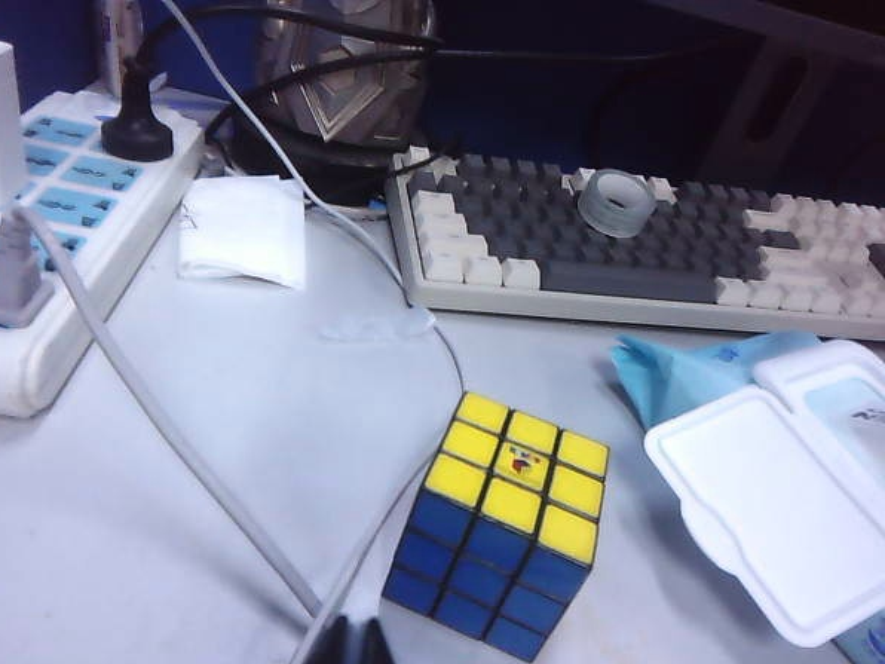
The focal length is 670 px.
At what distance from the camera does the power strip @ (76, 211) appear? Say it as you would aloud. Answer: Thirty-three centimetres.
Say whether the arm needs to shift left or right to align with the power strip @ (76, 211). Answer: Left.
